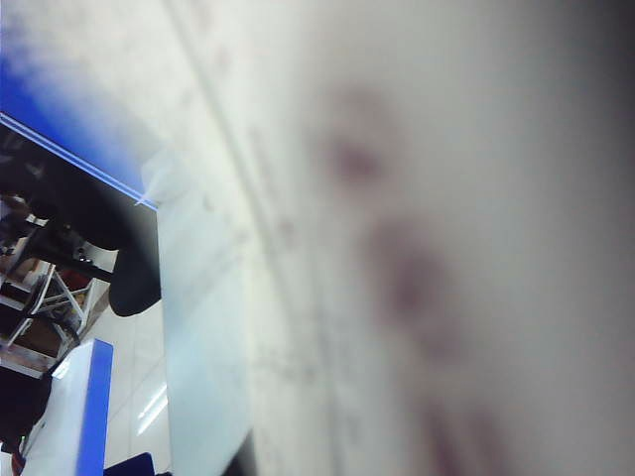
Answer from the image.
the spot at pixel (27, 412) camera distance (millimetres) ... 428
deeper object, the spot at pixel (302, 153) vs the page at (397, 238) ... spot at pixel (302, 153)
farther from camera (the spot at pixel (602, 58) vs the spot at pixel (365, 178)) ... spot at pixel (365, 178)
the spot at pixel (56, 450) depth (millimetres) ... 384
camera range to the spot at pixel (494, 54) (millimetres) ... 198
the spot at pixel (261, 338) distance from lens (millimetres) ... 223
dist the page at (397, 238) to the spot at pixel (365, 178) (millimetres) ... 49
